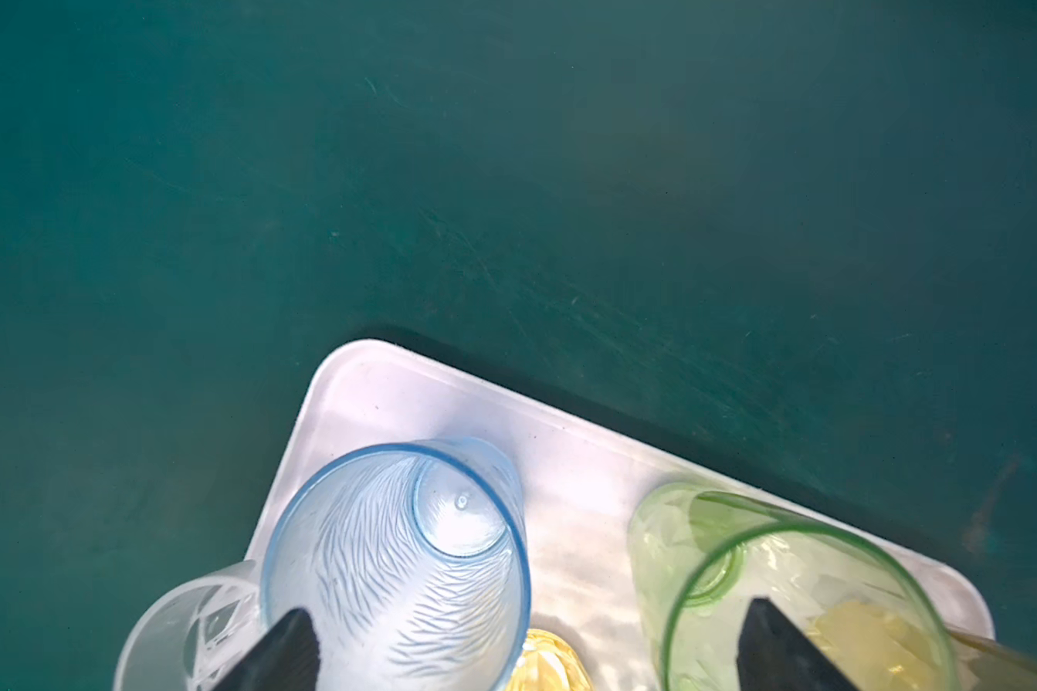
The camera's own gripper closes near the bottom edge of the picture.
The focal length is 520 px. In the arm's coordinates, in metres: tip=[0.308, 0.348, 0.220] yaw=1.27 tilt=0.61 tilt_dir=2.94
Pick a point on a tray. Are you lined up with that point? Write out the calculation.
Tray: at (381, 394)
Where the gripper would land if lowered straight down: (536, 485)
Gap right in the picture ~ -0.090 m
Gap up in the picture ~ 0.047 m
Picture right, in the arm's axes = (cos(yaw), sin(yaw)) = (cos(1.27), sin(1.27)) = (0.296, 0.955)
Picture up, in the arm's axes = (-sin(yaw), cos(yaw)) = (-0.955, 0.296)
Move = gap right * picture right + gap up * picture up = -0.090 * (0.296, 0.955) + 0.047 * (-0.955, 0.296) = (-0.072, -0.072) m
Goal = tip + move = (0.308, 0.348) + (-0.072, -0.072) = (0.236, 0.276) m
Length of the move = sqrt((-0.072)**2 + (-0.072)**2) = 0.102 m
Lined up (within 0.02 m)? 0.102 >= 0.02, so no
